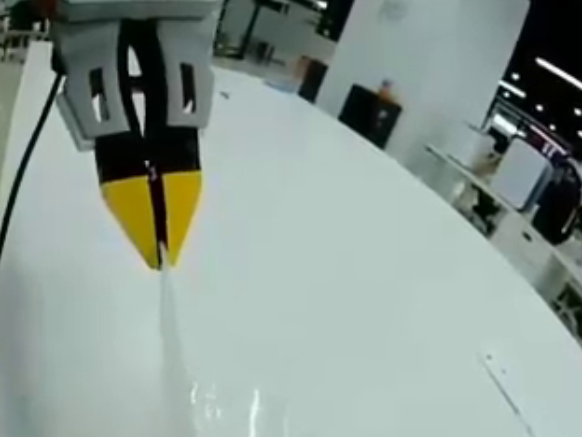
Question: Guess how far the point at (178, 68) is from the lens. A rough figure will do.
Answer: 0.18 metres.

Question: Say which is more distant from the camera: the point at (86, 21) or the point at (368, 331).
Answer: The point at (368, 331).

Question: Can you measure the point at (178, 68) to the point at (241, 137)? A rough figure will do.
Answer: 0.68 metres.

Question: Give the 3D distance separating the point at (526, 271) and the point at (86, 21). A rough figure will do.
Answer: 2.33 metres.

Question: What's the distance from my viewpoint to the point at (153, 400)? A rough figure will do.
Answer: 0.25 metres.

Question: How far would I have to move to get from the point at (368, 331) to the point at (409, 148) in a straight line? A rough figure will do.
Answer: 2.31 metres.

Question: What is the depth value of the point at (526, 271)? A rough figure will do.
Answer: 1.94 metres.

